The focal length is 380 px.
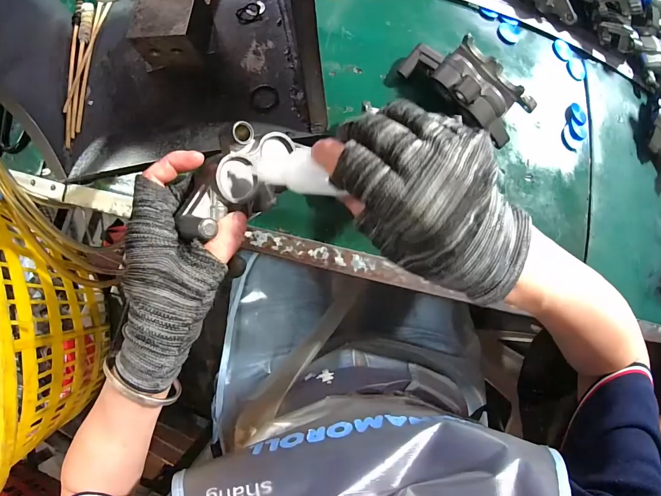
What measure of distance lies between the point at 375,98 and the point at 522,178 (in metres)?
0.15

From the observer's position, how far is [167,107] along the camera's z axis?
0.30m

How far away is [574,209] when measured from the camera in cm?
31.9

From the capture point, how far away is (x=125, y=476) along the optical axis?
0.23m

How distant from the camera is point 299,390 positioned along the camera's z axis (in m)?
0.35

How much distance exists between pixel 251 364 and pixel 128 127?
0.30m

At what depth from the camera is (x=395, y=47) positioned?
321mm

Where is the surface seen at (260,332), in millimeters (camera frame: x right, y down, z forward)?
(-83, 103, 451)

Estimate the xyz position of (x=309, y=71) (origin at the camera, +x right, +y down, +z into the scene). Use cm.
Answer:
(-1.0, -12.7, 25.6)

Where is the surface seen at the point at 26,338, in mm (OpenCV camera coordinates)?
(-295, 98, 282)

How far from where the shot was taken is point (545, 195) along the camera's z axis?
320mm

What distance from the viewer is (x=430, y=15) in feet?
1.06

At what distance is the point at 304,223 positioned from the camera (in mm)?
306

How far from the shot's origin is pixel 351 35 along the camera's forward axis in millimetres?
321
